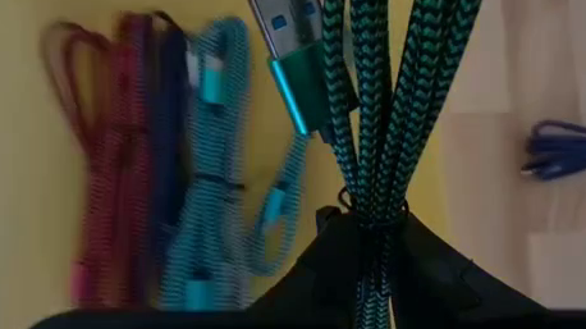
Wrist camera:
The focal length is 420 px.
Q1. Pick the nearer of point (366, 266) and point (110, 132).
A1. point (366, 266)

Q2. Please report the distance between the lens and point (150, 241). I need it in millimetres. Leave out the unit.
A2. 216

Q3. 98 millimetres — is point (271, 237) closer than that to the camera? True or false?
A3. false

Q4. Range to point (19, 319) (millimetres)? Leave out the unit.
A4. 233

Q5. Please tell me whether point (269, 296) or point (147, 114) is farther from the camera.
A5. point (147, 114)

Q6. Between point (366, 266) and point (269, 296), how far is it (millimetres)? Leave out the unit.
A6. 39

